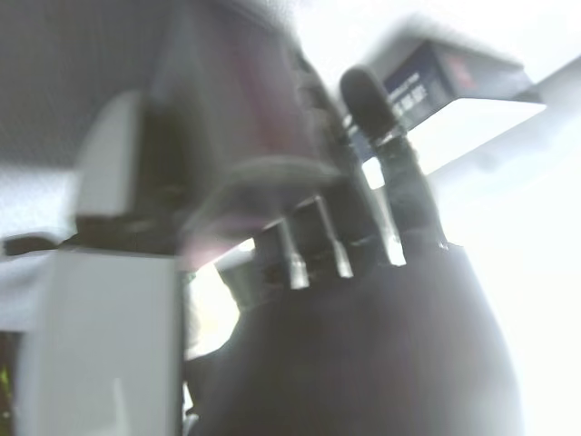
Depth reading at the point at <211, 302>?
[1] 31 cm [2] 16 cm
[1]
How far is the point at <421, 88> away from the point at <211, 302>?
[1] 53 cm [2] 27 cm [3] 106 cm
[2]
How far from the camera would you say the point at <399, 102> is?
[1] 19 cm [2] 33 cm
[1]
